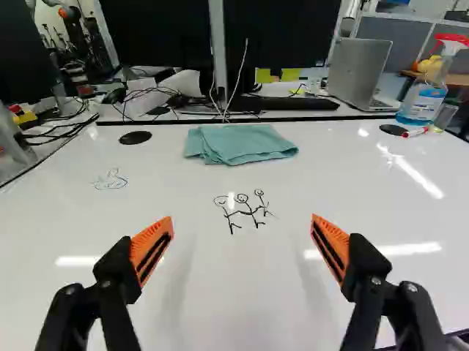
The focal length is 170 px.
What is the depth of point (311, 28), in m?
0.589
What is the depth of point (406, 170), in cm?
40.2
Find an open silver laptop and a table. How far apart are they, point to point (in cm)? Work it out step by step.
Open silver laptop: pixel (360, 73), depth: about 66.4 cm
Table: pixel (67, 212), depth: about 30.2 cm
Difference in the image plane: about 90.2 cm
Depth difference = 66.4 - 30.2 = 36.2 cm
Total distance = sqrt(difference in the image plane^2 + depth difference^2) = sqrt(90.2^2 + 36.2^2) = 97.2 cm
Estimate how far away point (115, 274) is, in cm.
10.7
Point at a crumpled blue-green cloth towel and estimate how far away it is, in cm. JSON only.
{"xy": [241, 143], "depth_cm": 45.8}
